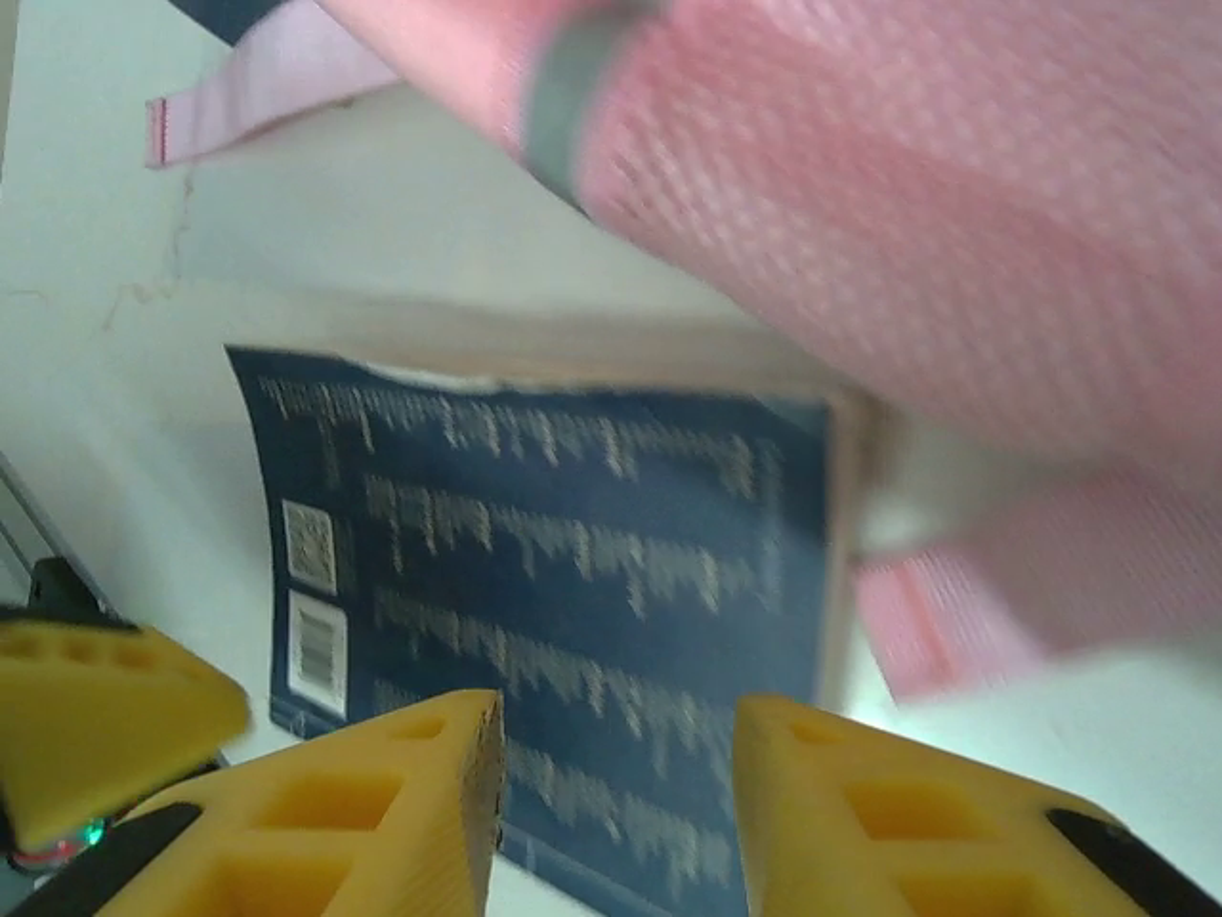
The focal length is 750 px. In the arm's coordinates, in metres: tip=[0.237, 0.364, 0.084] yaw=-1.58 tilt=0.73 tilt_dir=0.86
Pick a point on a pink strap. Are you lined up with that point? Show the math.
Pink strap: pixel (298, 62)
Where the gripper would land if lowered vertically: (799, 625)
Offset right in the picture ≈ -0.146 m
Offset up in the picture ≈ 0.146 m
Picture right, in the arm's axes = (cos(yaw), sin(yaw)) = (cos(-1.58), sin(-1.58)) = (-0.009, -1.000)
Picture up, in the arm's axes = (-sin(yaw), cos(yaw)) = (1.000, -0.009)
Move = offset right × picture right + offset up × picture up = -0.146 × (-0.009, -1.000) + 0.146 × (1.000, -0.009) = (0.147, 0.145) m
Goal = tip + move = (0.237, 0.364) + (0.147, 0.145) = (0.384, 0.509) m
Length of the move = √(0.147² + 0.145²) = 0.206 m
Lined up (within 0.02 m)? 0.206 ≥ 0.02, so no
